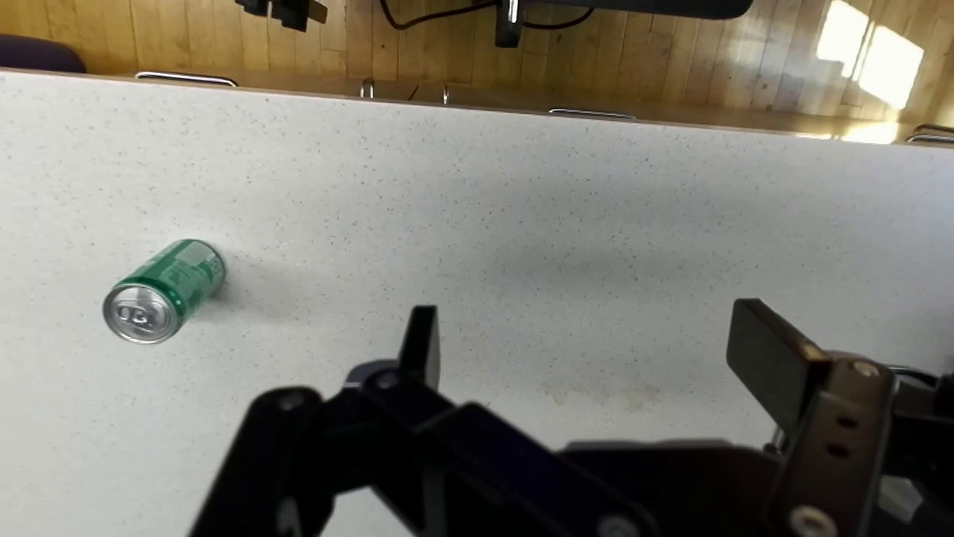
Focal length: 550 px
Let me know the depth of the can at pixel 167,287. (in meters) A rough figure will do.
0.44m
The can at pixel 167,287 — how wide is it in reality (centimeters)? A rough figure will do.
6cm
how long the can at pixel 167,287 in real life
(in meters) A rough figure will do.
0.11m
